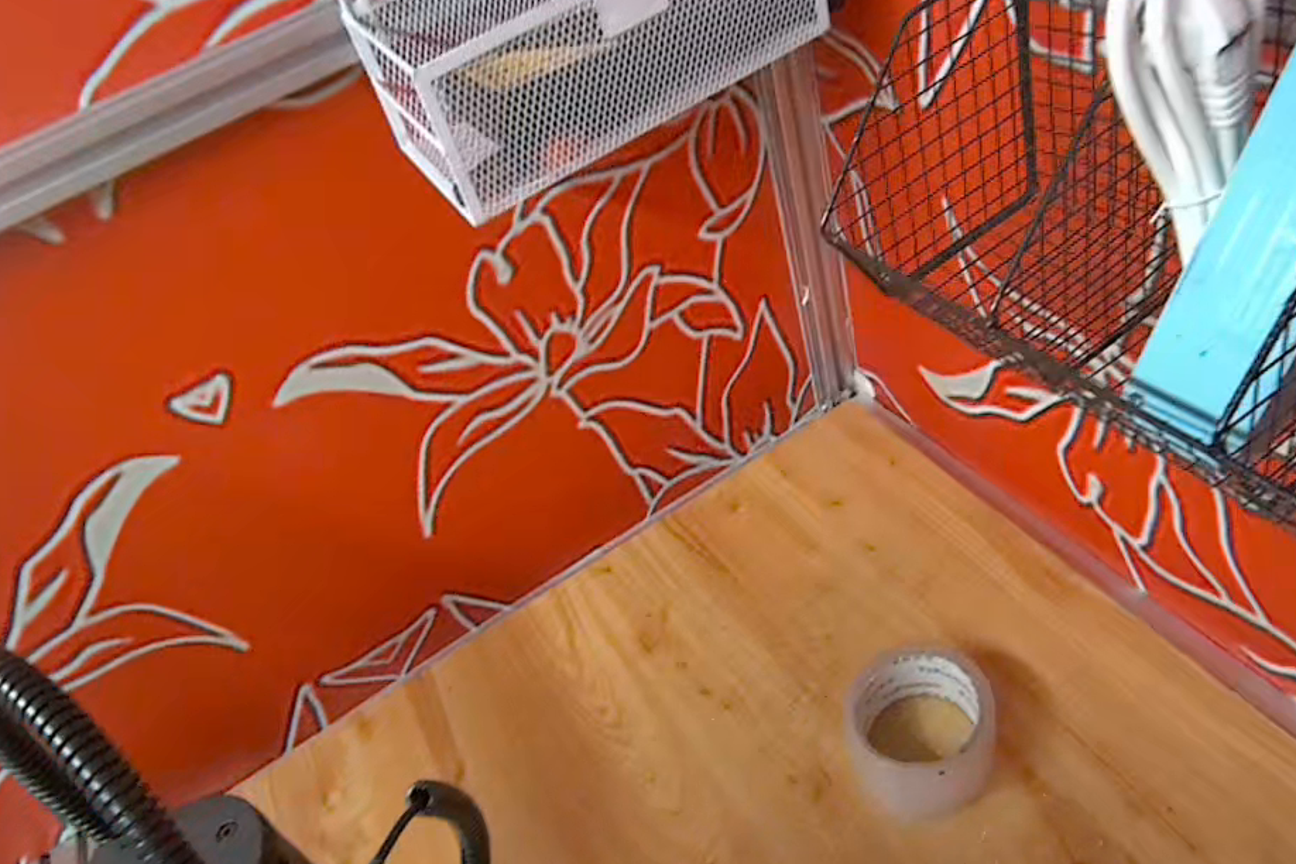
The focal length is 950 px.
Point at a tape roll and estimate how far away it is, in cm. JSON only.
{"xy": [914, 788], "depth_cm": 57.5}
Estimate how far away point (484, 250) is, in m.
0.707
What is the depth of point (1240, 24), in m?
0.327
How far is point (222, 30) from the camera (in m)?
0.561
